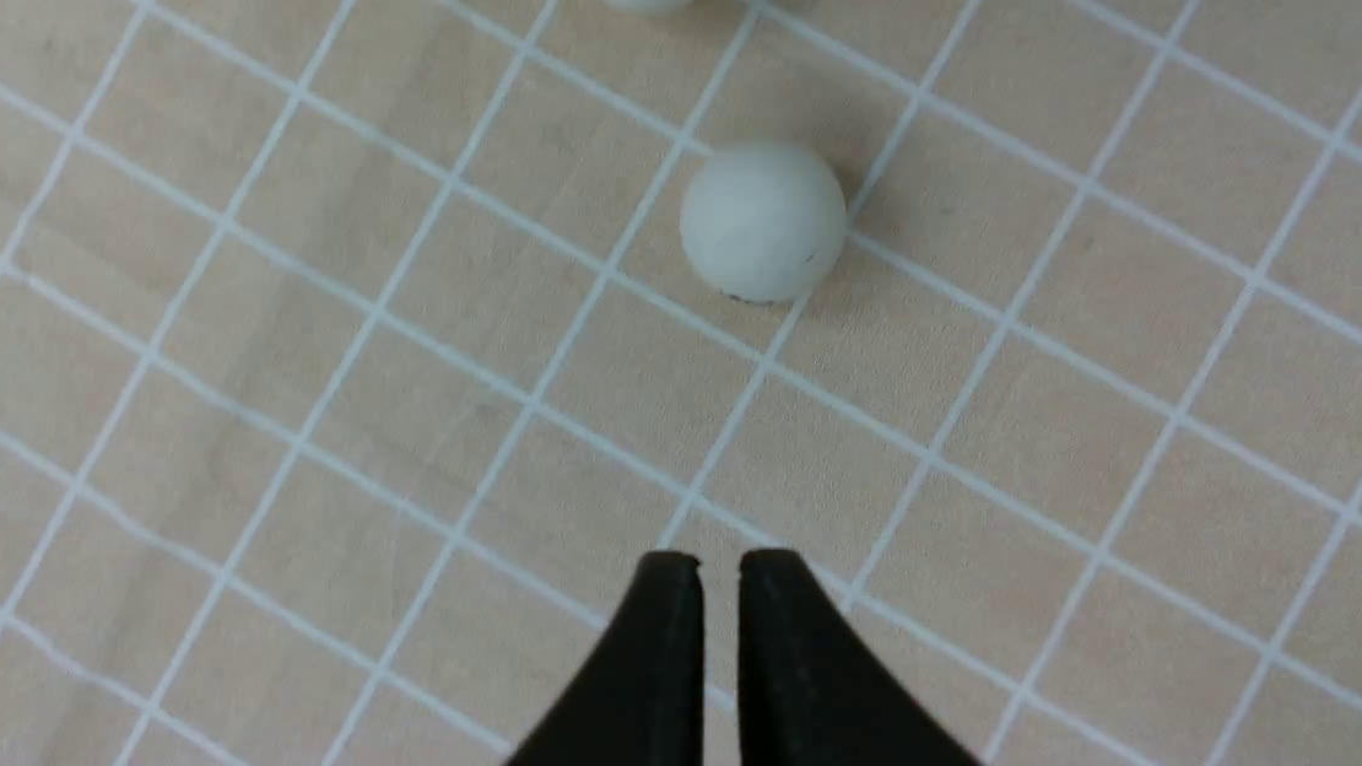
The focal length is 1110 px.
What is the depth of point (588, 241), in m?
0.291
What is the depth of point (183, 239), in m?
0.298
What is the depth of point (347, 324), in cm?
29.5
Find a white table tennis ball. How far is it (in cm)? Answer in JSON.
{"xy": [761, 224], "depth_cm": 25.1}
